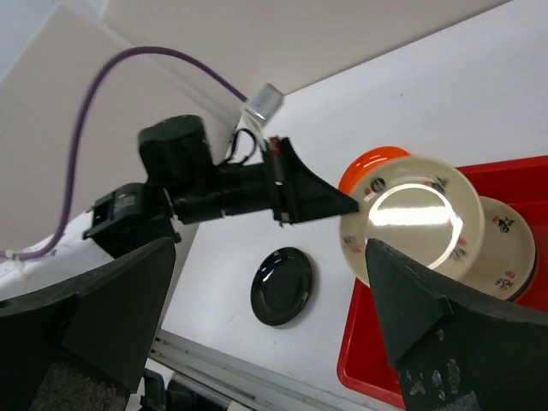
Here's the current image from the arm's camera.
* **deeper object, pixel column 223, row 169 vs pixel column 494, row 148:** Pixel column 494, row 148
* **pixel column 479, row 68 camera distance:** 56.7 centimeters
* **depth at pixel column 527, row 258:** 35.7 centimeters
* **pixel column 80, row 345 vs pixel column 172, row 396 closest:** Pixel column 80, row 345
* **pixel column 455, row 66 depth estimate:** 60.2 centimeters
